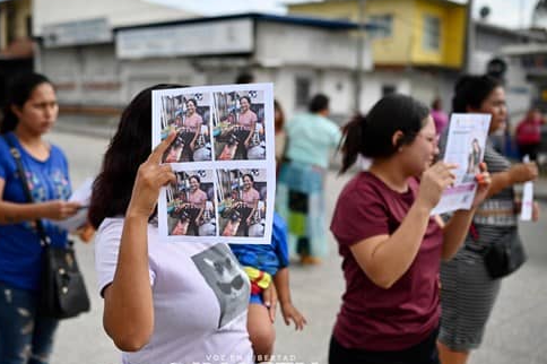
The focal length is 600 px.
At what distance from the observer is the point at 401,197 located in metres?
2.27

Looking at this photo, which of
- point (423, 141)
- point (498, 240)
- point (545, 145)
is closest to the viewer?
point (423, 141)

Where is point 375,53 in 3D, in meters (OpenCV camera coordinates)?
(5.12, -6.42, 30.54)

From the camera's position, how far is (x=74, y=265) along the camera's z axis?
2.84 metres

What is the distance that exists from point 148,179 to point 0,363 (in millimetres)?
1739

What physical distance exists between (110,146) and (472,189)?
1532mm

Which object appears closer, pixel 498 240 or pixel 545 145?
pixel 498 240

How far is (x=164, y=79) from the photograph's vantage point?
24259 mm

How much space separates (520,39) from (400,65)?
6914 mm

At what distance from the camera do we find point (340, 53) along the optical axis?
24521mm

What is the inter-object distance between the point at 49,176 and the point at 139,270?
1.65 metres

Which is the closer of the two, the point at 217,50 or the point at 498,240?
the point at 498,240

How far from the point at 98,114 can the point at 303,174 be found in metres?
24.1

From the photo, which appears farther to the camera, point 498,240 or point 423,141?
point 498,240

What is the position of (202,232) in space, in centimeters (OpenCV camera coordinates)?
(-17, 12, 144)

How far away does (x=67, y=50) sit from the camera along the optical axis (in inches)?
1230

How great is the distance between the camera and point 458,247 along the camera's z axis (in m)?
2.57

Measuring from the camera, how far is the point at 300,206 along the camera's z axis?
6644 millimetres

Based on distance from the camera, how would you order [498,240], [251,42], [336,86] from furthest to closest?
1. [336,86]
2. [251,42]
3. [498,240]

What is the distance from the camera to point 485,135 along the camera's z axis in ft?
8.33

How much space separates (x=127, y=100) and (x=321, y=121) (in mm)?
22182

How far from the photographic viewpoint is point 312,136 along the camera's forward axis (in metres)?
6.57

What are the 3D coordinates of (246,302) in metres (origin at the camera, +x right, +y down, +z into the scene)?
(-0.08, 0.35, 1.76)
